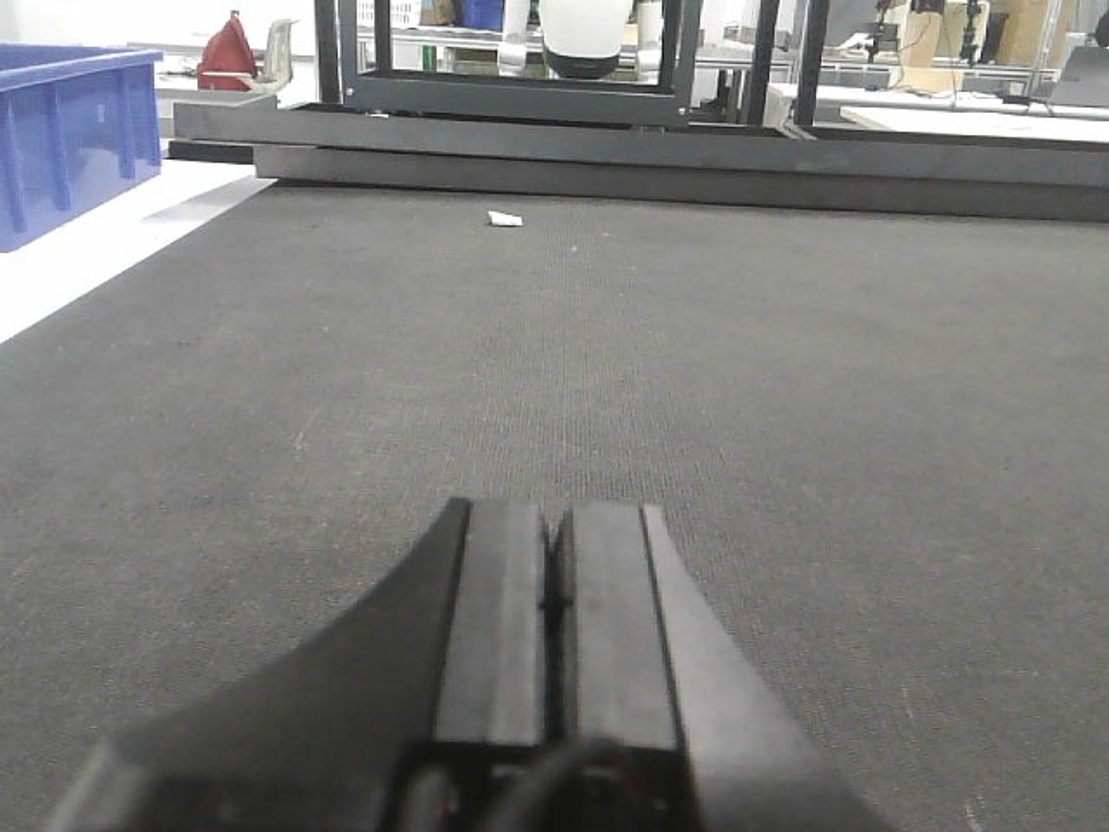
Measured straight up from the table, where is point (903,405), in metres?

Its height is 0.000 m.

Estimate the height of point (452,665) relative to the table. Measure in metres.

Its height is 0.157 m.

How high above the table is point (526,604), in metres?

Its height is 0.155 m.

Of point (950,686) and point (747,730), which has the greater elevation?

Point (747,730) is higher.

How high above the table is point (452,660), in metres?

It's 0.157 m up.

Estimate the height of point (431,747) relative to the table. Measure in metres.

It's 0.158 m up.

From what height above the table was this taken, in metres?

It's 0.213 m up.

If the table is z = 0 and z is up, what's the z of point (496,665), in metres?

It's 0.157 m up.

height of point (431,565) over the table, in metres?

Its height is 0.154 m.

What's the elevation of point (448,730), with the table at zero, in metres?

Its height is 0.158 m.

